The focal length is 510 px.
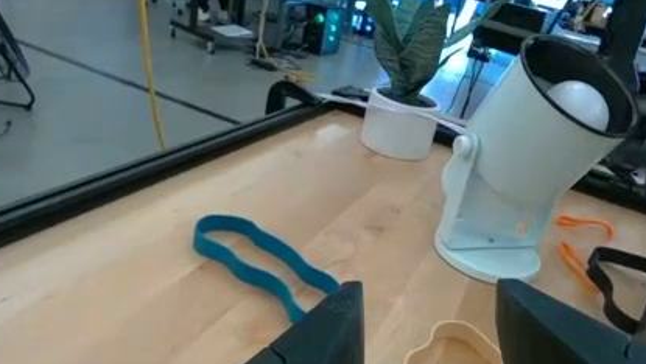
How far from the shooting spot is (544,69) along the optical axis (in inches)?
16.41

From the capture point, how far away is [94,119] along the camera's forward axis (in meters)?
2.862

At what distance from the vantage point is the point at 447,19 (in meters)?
0.561

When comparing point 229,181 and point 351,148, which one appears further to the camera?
point 351,148

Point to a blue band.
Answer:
(260, 259)

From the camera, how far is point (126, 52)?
157.93 inches

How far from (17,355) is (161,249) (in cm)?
12.5

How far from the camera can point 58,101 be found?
2.975 metres

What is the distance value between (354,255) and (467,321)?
0.365 ft

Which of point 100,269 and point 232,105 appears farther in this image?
point 232,105

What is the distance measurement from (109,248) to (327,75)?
162.70 inches

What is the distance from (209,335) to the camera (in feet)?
1.054

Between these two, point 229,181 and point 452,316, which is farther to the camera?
point 229,181

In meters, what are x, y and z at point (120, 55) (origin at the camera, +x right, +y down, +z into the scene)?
(-1.458, -0.919, 3.907)

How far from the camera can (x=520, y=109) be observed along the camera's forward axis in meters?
0.358

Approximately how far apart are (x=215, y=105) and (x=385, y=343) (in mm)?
3235

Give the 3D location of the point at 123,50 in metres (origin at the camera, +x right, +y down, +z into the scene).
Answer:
(-1.482, -0.985, 4.034)

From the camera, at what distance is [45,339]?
0.298m
